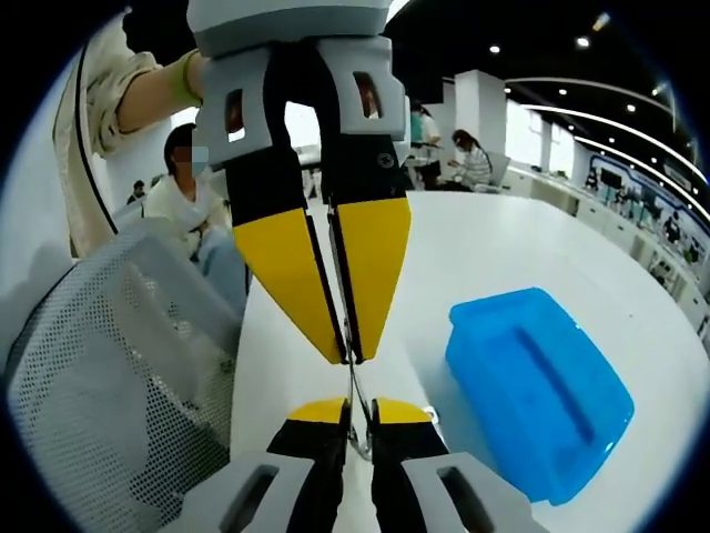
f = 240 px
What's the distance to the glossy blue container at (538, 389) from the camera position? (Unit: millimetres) Around 147 millimetres.
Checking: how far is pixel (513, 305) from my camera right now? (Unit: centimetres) Around 18.5 centimetres.
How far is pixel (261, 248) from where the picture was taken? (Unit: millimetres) Around 55 millimetres.
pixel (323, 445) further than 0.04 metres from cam Yes.
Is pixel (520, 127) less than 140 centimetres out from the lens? No.
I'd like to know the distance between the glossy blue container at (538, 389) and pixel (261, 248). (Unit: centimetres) Around 23.1 centimetres.
